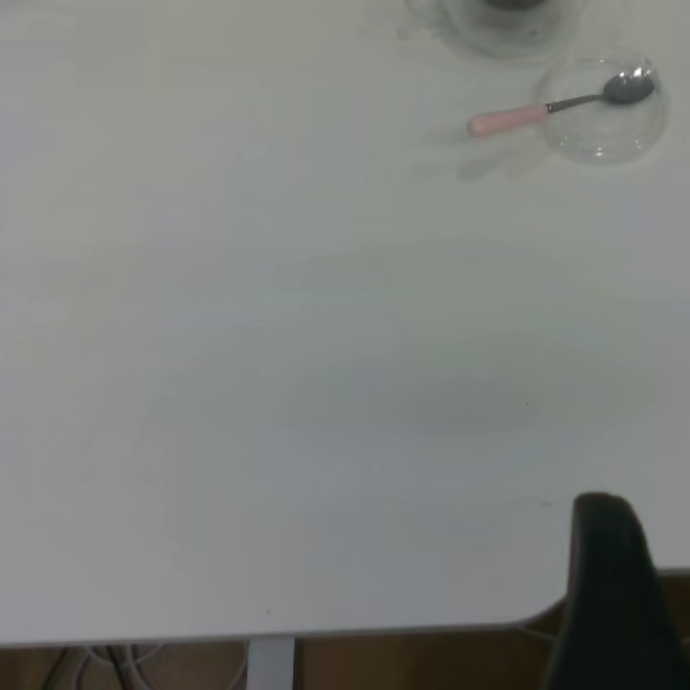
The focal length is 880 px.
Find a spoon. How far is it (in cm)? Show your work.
Position in the image: (626, 89)
Edge pixels: (469, 132), (653, 81)
Apparent size = √((653 - 469)² + (132 - 81)²) = 191 px
Physical size ≈ 13.2 cm
Depth = focal length · physical size / apparent size = 880 · 13.2 / 191 = 60.8 cm
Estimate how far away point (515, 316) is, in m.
0.53
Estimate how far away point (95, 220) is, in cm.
55.9
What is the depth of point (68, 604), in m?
0.46
